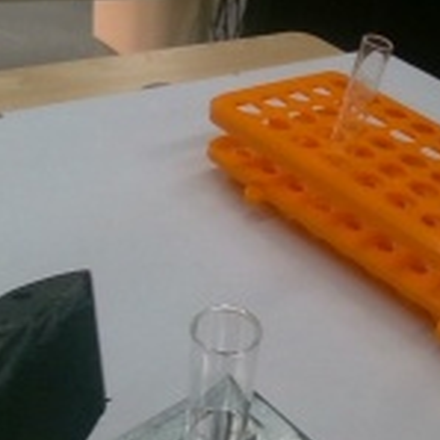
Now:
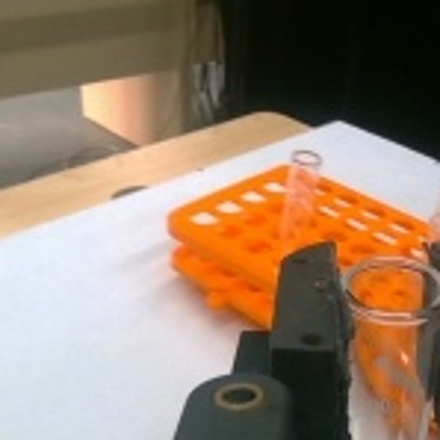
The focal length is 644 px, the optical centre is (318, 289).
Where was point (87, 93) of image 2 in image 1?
[99, 9]
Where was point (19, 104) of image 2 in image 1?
[27, 15]
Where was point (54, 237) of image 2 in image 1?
[82, 116]
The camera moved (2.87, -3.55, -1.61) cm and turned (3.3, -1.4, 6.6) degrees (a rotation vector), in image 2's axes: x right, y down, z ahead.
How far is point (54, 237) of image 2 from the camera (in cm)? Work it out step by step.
In image 1: (82, 116)
Lens distortion: small
Corrected for the turn = (82, 116) rotated by (-3.3, 1.4, -6.6) degrees = (87, 183)
Disparity in y = 183 - 237 = -54 px
Pixels from centre = 183 - 289 = -106 px
Depth = (focal length * move down - pixels from centre * move ahead) / disparity = (644 * (-3.55) - (-106) * (-1.61)) / (-54) = (-2286.2 - 170.66) / (-54) = -2456.86 / (-54) = 45.5 cm
